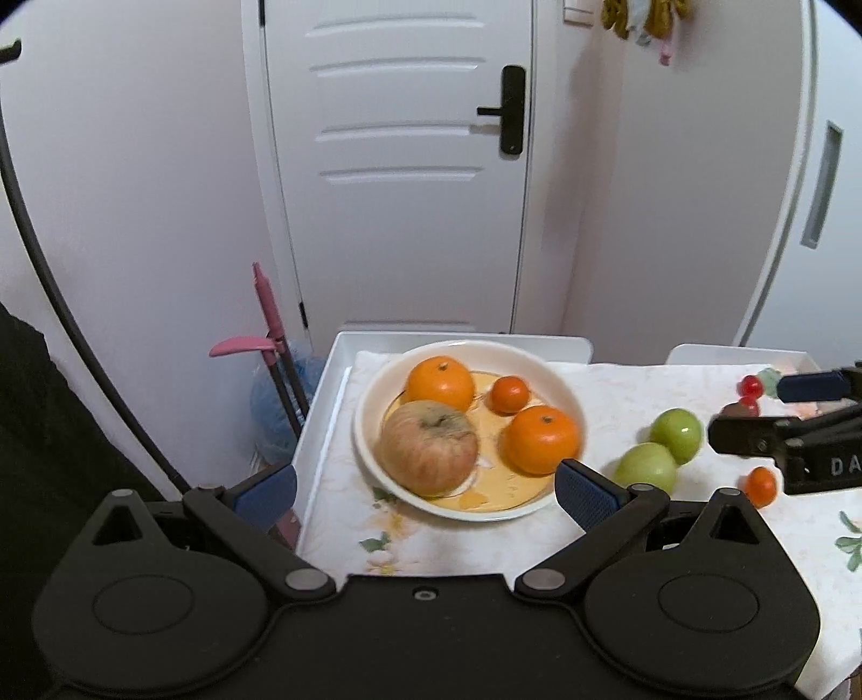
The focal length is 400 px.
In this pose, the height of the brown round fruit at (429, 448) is seven centimetres.
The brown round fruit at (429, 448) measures seven centimetres across.
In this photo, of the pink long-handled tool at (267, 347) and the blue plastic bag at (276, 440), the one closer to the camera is the pink long-handled tool.
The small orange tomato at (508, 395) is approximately four centimetres in width.
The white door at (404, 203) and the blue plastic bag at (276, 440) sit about seventy-nine centimetres from each other.
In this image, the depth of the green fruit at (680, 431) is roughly thirty centimetres.
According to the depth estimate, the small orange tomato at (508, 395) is thirty-five centimetres from the camera.
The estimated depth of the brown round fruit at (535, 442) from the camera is thirty centimetres.
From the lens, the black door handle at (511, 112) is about ninety-four centimetres away.
